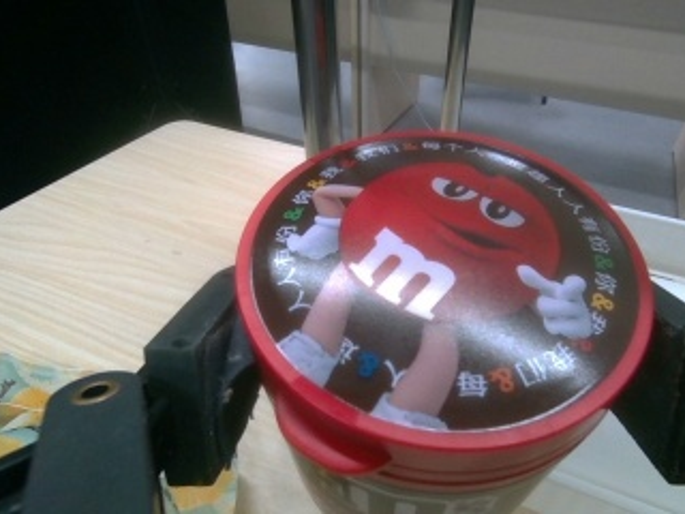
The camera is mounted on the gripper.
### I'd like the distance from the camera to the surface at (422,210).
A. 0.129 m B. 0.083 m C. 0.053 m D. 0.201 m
B

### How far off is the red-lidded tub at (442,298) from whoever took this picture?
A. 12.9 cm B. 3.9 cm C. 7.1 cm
C

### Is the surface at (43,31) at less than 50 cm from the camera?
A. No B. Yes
A

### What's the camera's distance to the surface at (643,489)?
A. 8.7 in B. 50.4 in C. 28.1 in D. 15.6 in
A

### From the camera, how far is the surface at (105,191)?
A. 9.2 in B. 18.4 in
B

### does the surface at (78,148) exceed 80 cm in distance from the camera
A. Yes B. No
A

